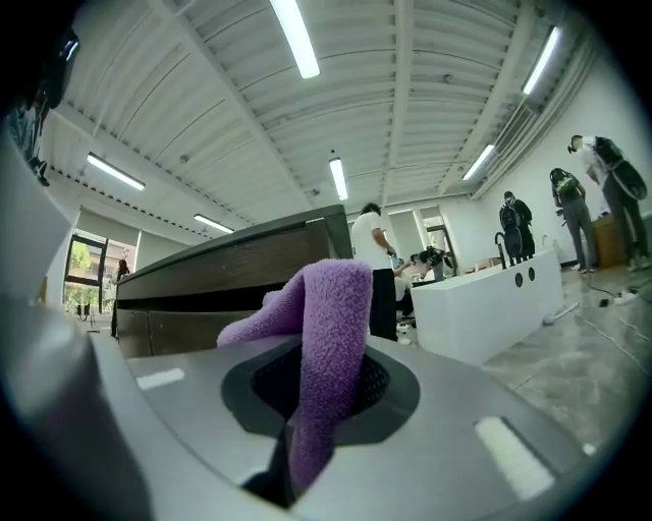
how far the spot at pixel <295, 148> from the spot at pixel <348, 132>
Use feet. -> 2.8
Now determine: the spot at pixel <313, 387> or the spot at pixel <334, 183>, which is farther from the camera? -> spot at pixel <334, 183>
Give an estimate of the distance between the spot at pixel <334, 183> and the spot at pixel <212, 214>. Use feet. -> 10.3
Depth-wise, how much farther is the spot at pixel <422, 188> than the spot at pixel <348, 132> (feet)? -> 5.4
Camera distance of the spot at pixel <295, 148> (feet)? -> 7.1
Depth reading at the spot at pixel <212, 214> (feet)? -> 11.1
